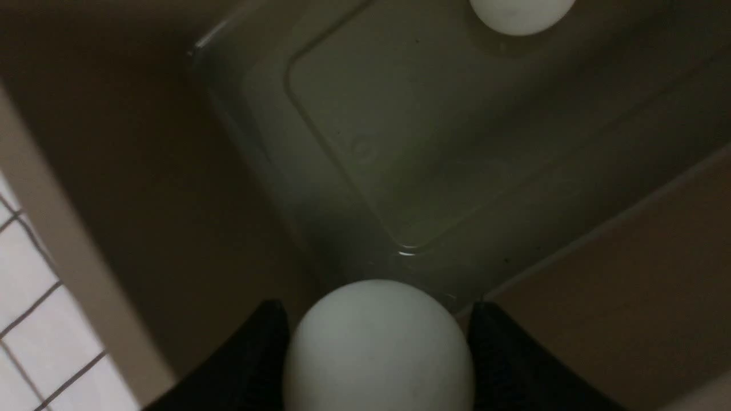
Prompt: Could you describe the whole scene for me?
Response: Dark gripper fingers hold a round white object over a plain bin or box with a rounded rectangular outline on its bottom. Another round white object sits inside near the top edge of the view. A white surface with dark grid lines shows at the lower left.

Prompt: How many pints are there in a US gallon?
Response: Eight pints

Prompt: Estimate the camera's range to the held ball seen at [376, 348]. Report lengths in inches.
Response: 3.7 inches

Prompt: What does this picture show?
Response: It shows a dark gripper holding a white ball-like object above a bin that has another white round object in it.

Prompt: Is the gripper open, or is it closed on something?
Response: Closed on a white round object

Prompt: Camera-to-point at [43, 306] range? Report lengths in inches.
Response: 10.3 inches

